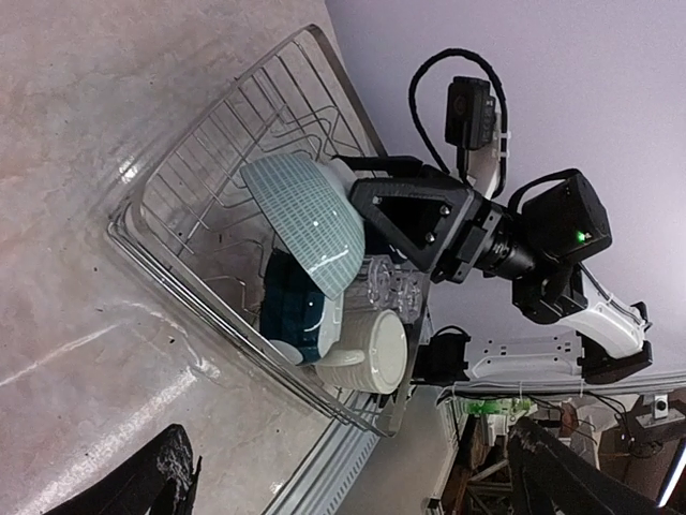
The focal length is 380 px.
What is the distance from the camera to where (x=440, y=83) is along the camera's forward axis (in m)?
0.65

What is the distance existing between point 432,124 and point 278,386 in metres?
0.55

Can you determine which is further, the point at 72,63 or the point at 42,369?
the point at 72,63

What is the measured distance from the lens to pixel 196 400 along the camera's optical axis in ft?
1.07

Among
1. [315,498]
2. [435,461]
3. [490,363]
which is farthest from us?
[435,461]

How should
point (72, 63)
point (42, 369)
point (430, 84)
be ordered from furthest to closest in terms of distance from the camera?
point (430, 84) → point (72, 63) → point (42, 369)

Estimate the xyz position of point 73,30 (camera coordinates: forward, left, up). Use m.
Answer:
(0.229, 0.237, 0.199)

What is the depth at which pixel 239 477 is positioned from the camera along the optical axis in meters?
0.35

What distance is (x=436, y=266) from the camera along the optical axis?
28.3 cm

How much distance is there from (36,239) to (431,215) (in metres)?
0.29

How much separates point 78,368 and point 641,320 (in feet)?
2.05

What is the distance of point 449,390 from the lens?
90.7 centimetres

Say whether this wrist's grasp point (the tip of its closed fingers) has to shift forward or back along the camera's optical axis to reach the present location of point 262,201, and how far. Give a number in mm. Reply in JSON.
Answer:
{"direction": "forward", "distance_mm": 122}

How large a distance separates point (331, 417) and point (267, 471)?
14.0 centimetres

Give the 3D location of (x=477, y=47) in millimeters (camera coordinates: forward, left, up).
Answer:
(589, -243, 384)

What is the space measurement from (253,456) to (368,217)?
0.30 meters

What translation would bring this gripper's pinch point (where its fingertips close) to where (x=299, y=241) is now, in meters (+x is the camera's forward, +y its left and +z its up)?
(0.131, 0.028, 0.060)

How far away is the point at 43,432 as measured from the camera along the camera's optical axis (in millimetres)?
196

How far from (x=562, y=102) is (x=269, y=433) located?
2.281ft

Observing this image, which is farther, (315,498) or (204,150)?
(315,498)

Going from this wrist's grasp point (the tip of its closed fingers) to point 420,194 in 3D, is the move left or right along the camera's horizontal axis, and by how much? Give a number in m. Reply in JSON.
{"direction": "right", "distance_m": 0.048}

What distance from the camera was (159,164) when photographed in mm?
314

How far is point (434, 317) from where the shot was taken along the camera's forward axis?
0.89m

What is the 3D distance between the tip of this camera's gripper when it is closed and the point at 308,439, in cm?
41.3

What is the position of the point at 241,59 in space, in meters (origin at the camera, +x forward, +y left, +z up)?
(0.415, 0.127, 0.246)

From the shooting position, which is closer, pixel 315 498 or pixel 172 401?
pixel 172 401

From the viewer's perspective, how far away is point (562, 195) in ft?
0.87
